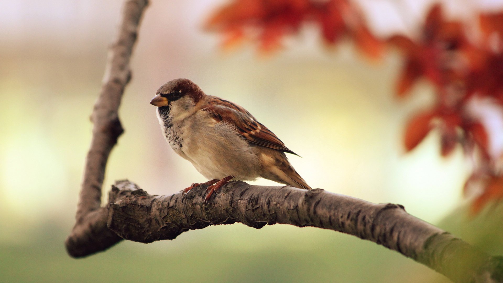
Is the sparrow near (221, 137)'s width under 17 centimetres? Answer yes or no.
Yes.

